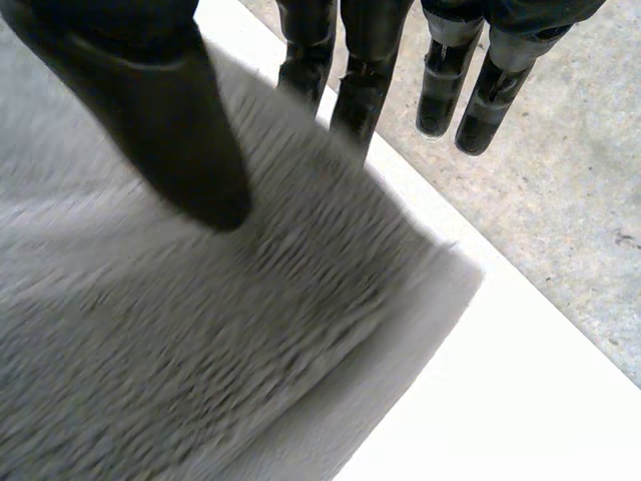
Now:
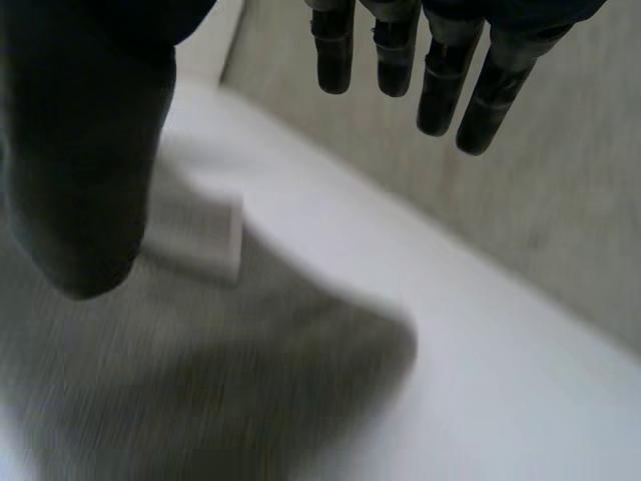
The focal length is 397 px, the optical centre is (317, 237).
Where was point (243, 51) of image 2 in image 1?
out of view
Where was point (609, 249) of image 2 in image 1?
[547, 157]
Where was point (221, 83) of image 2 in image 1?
out of view
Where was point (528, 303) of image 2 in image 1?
[442, 209]
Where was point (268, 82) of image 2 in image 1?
out of view
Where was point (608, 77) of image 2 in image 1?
out of view
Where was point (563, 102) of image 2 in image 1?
out of view
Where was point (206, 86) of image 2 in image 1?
out of view
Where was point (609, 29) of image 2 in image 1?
out of view
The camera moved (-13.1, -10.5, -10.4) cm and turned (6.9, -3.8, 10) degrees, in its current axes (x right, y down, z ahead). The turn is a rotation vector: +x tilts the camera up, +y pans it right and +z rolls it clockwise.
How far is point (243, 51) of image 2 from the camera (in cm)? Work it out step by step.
Match in image 1: out of view, so can't triangulate
Depth ≈ 92.5 cm
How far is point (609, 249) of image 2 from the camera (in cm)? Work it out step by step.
Match in image 1: (547, 157)
Lens distortion: small
With the camera's turn undone = (547, 157) rotated by (-6.9, 3.8, -10) degrees = (564, 162)
Parallax in y = 162 − 249 = -87 px
Pixels from centre = 162 − 237 = -75 px
Depth = (focal length × move down − pixels from centre × move ahead) ÷ parallax = (397 × (-10.5) − (-75) × (-10.4)) ÷ (-87) = (-4168.5 − 780) ÷ (-87) = -4948.5 ÷ (-87) = 56.9 cm
